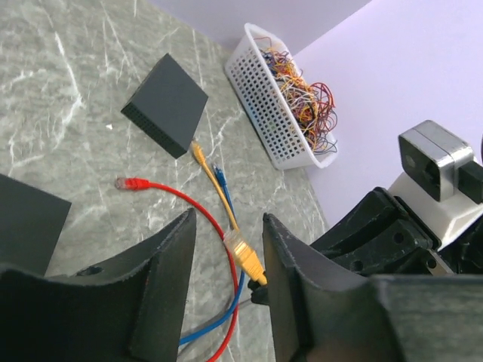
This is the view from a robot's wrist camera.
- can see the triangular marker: No.
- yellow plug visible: Yes.
